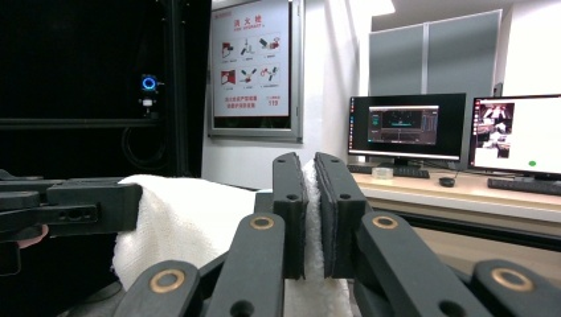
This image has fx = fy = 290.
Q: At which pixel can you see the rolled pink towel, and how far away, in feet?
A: Rolled pink towel not found.
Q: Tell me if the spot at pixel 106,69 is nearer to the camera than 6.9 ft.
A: Yes.
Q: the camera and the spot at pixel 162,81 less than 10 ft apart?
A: Yes.
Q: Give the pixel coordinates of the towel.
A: 192,211
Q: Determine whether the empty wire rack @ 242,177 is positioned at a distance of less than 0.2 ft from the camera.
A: No empty wire rack in view.
